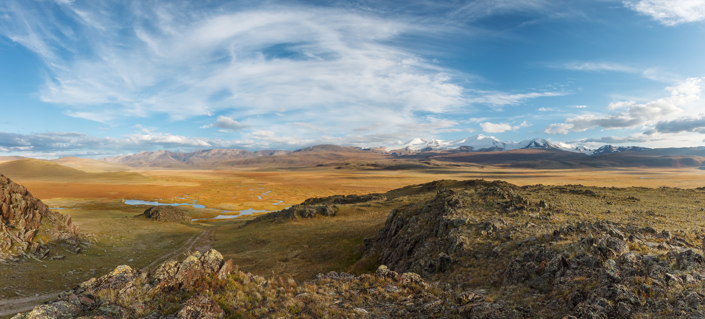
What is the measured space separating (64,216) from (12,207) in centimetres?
836

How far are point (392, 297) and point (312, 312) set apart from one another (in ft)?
14.7

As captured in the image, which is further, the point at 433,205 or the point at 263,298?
the point at 433,205

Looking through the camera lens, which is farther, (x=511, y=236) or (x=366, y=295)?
(x=511, y=236)

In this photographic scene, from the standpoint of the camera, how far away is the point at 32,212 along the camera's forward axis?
100 feet

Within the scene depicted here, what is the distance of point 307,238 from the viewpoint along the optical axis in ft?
154

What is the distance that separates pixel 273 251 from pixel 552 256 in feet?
121

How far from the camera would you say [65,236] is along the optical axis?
32625mm

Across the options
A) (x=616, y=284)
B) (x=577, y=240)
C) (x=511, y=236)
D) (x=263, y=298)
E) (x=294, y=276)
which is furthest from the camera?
(x=294, y=276)

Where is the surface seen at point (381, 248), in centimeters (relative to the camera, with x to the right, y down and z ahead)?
(371, 1152, 3466)

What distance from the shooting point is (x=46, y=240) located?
2986 cm

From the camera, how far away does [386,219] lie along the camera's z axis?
4631 centimetres

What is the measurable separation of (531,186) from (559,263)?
70.6 meters

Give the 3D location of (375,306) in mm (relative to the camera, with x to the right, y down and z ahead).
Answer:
(1206, 7738, 14125)

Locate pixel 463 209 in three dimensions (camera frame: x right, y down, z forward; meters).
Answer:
(13.13, 5.92, 31.95)

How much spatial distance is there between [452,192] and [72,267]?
1979 inches

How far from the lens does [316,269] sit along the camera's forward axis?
3388 centimetres

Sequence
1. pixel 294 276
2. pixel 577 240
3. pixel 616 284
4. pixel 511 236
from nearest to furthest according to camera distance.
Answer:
pixel 616 284 < pixel 577 240 < pixel 511 236 < pixel 294 276

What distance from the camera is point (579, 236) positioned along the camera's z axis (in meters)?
18.4

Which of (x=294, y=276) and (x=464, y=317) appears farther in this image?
(x=294, y=276)

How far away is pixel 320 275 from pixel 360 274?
507 inches

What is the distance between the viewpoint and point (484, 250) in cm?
2175

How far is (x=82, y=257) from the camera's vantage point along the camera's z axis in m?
31.1
